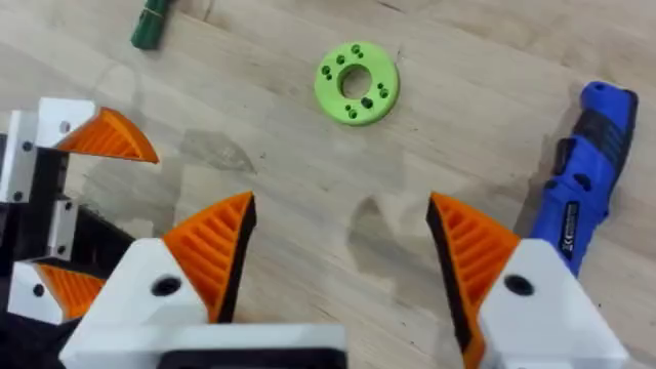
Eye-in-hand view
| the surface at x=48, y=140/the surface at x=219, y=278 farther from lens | the surface at x=48, y=140 |
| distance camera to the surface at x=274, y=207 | 17 inches |
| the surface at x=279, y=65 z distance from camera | 17 inches |
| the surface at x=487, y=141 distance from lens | 15 inches |
